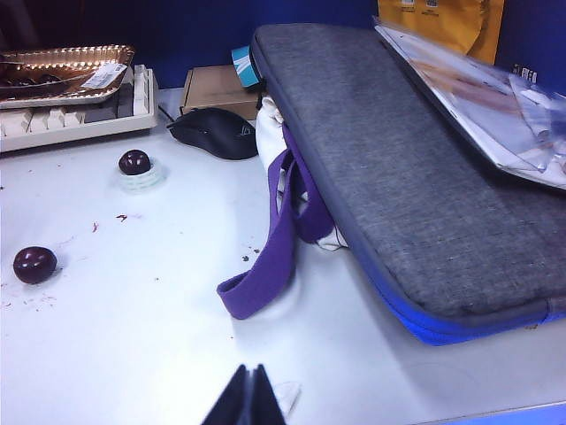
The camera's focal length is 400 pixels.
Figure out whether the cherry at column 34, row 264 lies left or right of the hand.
Left!
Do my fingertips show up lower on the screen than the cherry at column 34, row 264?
Yes.
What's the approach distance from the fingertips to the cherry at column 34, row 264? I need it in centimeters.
Still 17.4 cm.
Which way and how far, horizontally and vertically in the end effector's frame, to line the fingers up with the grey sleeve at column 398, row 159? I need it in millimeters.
You'd move 86 mm to the right and 41 mm down.
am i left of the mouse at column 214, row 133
no
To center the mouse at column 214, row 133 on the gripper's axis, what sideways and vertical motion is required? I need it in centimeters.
The sideways and vertical offset from the gripper's axis to the mouse at column 214, row 133 is 8.4 cm to the left and 8.4 cm down.
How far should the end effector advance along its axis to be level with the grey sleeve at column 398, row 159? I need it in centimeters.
21.3 cm forward.
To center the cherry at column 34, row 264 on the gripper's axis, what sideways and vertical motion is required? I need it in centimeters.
The in-plane displacement from the gripper axis to the cherry at column 34, row 264 amounts to 18.7 cm to the left and 11.3 cm down.
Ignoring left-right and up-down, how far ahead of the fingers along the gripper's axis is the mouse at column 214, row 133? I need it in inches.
Close to 14.9 in.
